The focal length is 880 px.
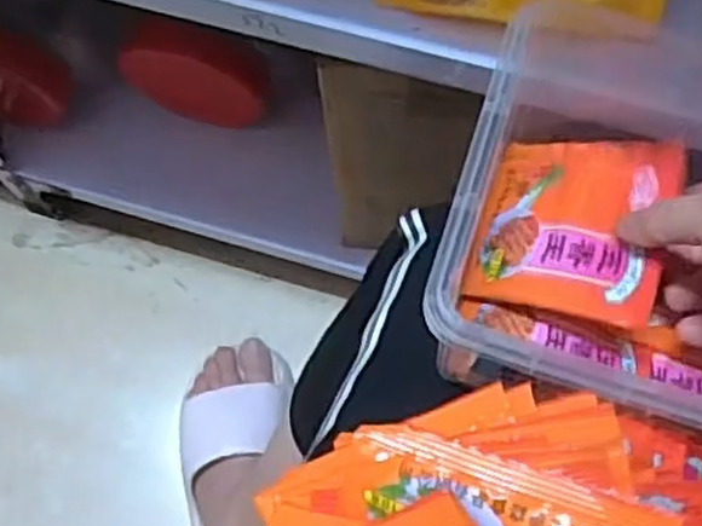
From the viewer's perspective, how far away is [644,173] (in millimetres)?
403

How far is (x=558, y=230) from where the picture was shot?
1.343 ft

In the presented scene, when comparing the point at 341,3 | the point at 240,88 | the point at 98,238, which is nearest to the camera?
the point at 341,3

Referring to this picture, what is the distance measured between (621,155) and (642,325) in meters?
0.083

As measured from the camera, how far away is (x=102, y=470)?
0.847 metres

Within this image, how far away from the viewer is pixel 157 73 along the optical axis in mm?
731

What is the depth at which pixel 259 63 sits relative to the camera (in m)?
0.701

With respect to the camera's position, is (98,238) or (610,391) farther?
(98,238)

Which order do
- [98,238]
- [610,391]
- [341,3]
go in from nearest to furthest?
1. [610,391]
2. [341,3]
3. [98,238]

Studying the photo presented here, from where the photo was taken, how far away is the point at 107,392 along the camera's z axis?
869mm

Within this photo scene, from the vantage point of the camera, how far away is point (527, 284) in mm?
406

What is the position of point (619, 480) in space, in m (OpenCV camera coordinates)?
(0.076, 0.062, 0.247)

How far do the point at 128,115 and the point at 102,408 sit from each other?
0.288 m

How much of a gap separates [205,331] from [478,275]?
0.491 m

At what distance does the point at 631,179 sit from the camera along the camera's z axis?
1.330ft

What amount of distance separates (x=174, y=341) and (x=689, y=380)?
1.853ft

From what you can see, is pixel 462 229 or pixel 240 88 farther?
pixel 240 88

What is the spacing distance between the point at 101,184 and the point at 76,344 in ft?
0.543

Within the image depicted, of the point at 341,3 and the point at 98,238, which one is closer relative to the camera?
the point at 341,3

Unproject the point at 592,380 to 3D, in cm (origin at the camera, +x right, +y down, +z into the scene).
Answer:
(8.9, 4.3, 32.0)

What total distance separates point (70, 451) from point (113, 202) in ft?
0.802

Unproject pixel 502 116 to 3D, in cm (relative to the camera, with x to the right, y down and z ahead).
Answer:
(6.2, -6.0, 35.5)

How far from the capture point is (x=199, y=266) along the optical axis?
89.2cm
